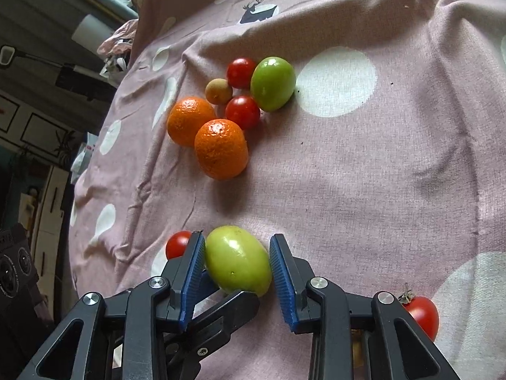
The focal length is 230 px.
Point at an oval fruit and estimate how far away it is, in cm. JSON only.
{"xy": [274, 78], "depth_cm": 15.4}
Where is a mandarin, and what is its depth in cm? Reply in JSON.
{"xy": [221, 145], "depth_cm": 14.8}
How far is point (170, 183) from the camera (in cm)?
21.0
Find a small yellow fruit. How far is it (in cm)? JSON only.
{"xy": [219, 93], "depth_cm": 20.1}
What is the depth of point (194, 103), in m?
0.186
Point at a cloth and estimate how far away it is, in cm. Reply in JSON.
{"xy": [391, 173], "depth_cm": 10.8}
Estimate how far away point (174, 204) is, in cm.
20.6
